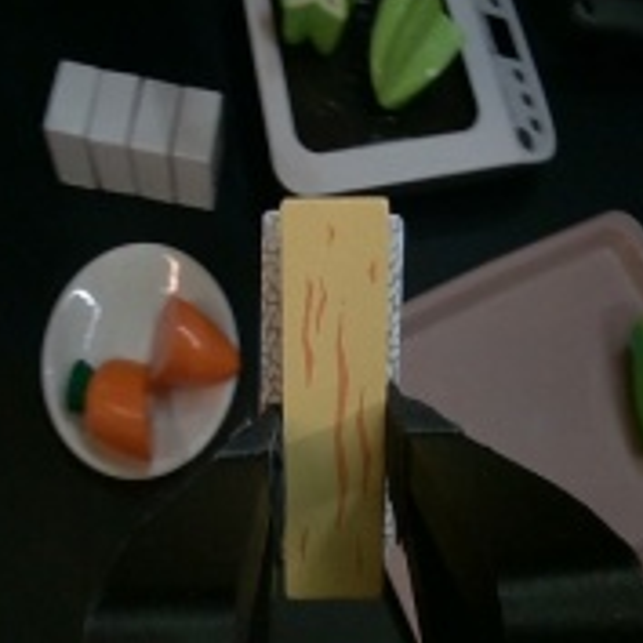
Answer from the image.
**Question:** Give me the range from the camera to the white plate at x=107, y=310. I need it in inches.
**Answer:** 11.1in.

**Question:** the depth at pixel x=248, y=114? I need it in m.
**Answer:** 0.349m.

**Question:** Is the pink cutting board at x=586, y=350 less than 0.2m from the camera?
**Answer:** No.

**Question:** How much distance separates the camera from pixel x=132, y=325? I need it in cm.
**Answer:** 28.5cm.

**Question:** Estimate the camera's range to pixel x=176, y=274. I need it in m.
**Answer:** 0.290m.

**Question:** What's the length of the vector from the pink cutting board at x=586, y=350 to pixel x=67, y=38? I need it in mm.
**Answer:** 340mm.

